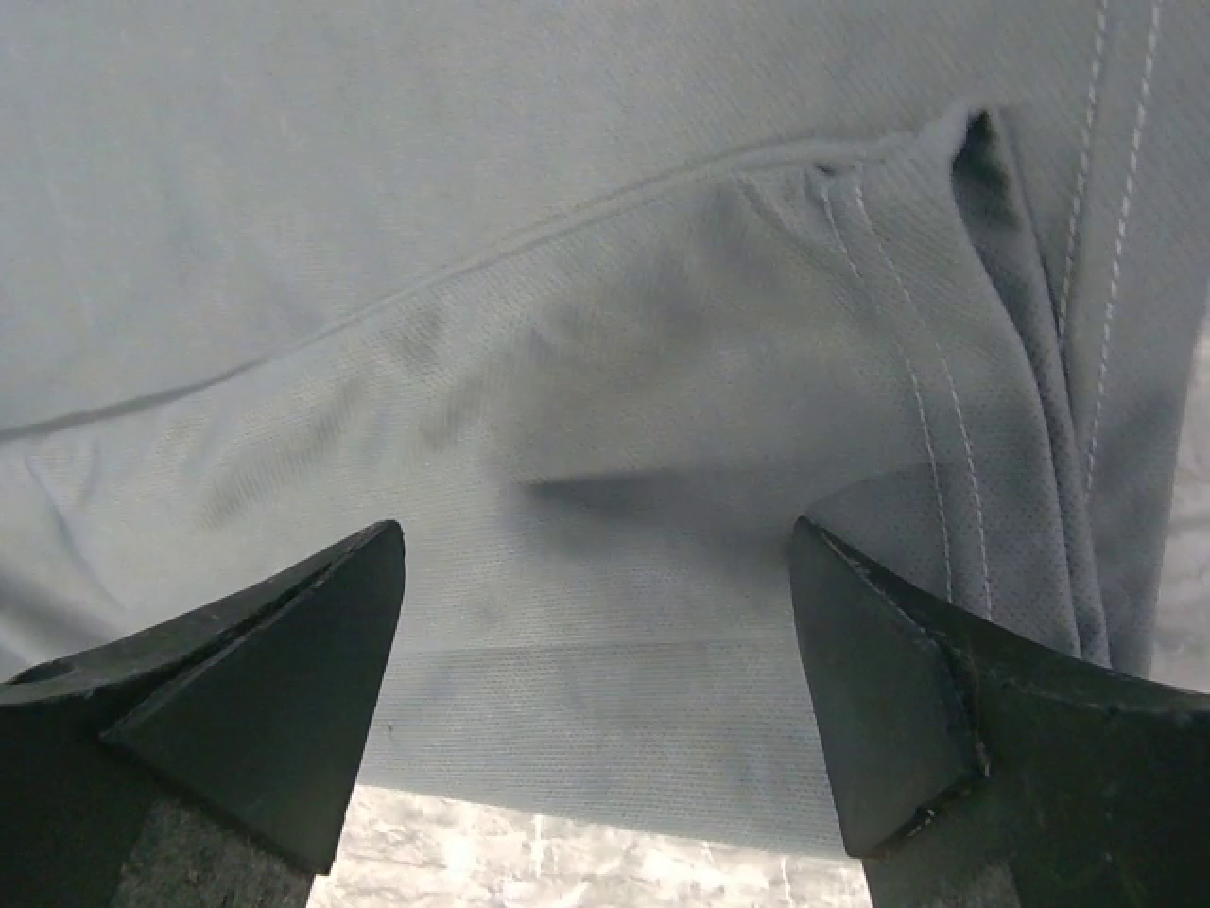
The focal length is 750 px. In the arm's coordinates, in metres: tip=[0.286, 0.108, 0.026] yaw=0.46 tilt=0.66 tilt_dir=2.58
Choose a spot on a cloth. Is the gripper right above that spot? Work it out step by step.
Cloth: pixel (590, 292)
Going straight down, the gripper lands at: (626, 511)
Error right in the picture ≈ -0.008 m
Error up in the picture ≈ 0.047 m
Picture right, in the arm's axes = (cos(yaw), sin(yaw)) = (cos(0.46), sin(0.46)) = (0.896, 0.444)
Picture up, in the arm's axes = (-sin(yaw), cos(yaw)) = (-0.444, 0.896)
Move = error right × picture right + error up × picture up = -0.008 × (0.896, 0.444) + 0.047 × (-0.444, 0.896) = (-0.028, 0.039) m
Goal = tip + move = (0.286, 0.108) + (-0.028, 0.039) = (0.258, 0.147) m
Distance to move = √((-0.028)² + 0.039²) = 0.048 m
Lined up (within 0.02 m)? 0.048 ≥ 0.02, so no
